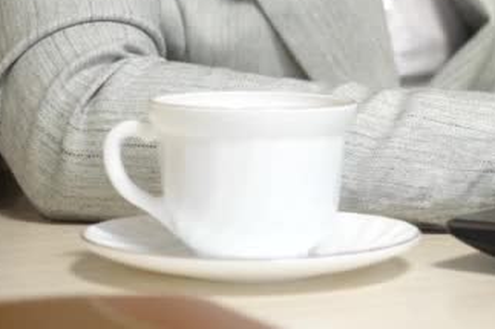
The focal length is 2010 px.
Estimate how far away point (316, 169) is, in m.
0.863
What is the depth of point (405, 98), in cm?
101.5
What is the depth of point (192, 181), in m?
0.856
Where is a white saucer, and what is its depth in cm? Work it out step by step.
Location: (184, 262)
Edges: (92, 250), (417, 241)
Apparent size = sqrt((417 - 92)^2 + (250 - 241)^2) = 325 px
True size ≈ 14.3 cm
Depth = focal length * true size / apparent size = 2010 * 14.3 / 325 = 88.4 cm
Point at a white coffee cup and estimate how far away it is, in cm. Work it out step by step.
Location: (242, 169)
Edges: (108, 166), (340, 172)
Apparent size = sqrt((340 - 108)^2 + (172 - 166)^2) = 232 px
True size ≈ 9.9 cm
Depth = focal length * true size / apparent size = 2010 * 9.9 / 232 = 85.8 cm
